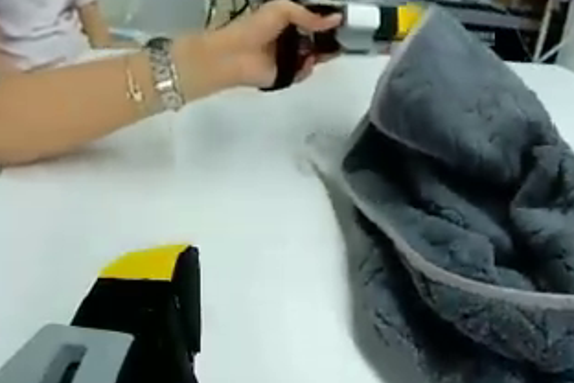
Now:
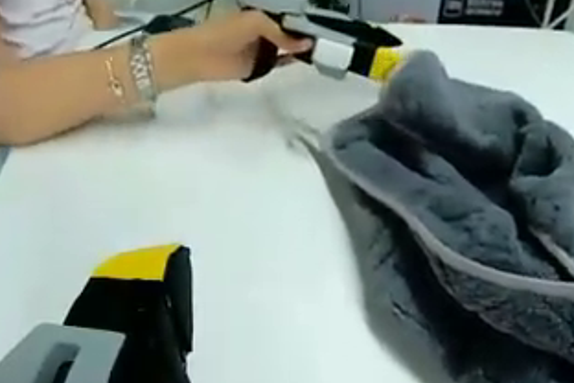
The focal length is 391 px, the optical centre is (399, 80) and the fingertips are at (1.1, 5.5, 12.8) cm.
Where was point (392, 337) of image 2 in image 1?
[376, 349]
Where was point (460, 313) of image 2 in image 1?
[439, 325]
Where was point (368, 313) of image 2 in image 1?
[356, 327]
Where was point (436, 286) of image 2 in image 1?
[418, 299]
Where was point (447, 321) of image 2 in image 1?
[426, 331]
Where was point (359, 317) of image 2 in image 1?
[347, 330]
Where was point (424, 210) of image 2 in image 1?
[411, 234]
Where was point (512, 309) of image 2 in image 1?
[489, 317]
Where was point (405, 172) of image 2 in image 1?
[398, 198]
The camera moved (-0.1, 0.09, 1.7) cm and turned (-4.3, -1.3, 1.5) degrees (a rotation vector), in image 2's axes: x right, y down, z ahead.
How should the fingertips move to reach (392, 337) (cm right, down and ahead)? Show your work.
Same point in image 1: (376, 349)
Lens distortion: too large to triangulate
Depth ~ 17.2 cm
Right of the camera ~ -0.4 cm
Down from the camera ~ 13.5 cm
From the fingertips = (right, down, depth) - fingertips = (-0.4, 13.5, 17.2) - (1.1, 5.5, 12.8) = (-1.5, 8.0, 4.4) cm
Between the fingers? no
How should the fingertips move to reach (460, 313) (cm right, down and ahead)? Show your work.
Same point in image 1: (439, 325)
Lens distortion: too large to triangulate
Depth ~ 18.4 cm
Right of the camera ~ 3.3 cm
Down from the camera ~ 12.8 cm
From the fingertips = (right, down, depth) - fingertips = (3.3, 12.8, 18.4) - (1.1, 5.5, 12.8) = (2.2, 7.3, 5.6) cm
Between the fingers? no
